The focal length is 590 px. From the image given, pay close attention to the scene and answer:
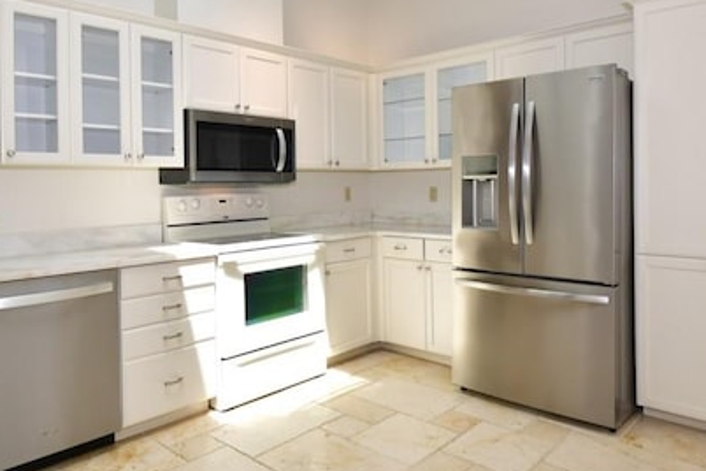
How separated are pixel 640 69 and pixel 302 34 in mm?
2630

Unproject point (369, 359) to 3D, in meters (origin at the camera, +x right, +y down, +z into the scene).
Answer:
(0.13, 0.91, 4.26)

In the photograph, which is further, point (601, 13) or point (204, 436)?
point (601, 13)

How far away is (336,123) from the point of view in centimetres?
443

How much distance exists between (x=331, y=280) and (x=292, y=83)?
4.52 ft

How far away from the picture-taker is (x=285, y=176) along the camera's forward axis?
3961 millimetres

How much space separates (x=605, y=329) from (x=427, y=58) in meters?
2.41

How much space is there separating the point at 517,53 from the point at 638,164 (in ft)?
4.25

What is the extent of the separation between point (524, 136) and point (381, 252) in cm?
153

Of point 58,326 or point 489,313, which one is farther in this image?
point 489,313

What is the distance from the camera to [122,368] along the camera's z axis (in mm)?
2909

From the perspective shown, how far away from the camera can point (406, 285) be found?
4.14 meters

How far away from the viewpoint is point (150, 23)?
3.31 metres

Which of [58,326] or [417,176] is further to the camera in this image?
[417,176]

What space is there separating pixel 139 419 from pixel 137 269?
2.48 ft

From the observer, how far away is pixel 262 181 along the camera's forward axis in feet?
12.5

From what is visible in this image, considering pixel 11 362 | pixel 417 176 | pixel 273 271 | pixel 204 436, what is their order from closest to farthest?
pixel 11 362, pixel 204 436, pixel 273 271, pixel 417 176

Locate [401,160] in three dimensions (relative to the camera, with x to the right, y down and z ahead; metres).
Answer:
(0.38, -0.57, 4.53)

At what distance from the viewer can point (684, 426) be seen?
9.50 ft

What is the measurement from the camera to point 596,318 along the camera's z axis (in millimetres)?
2863

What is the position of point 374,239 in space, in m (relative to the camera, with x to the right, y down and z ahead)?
(0.17, 0.04, 4.28)

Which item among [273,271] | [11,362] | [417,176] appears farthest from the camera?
[417,176]

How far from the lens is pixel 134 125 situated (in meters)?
3.26
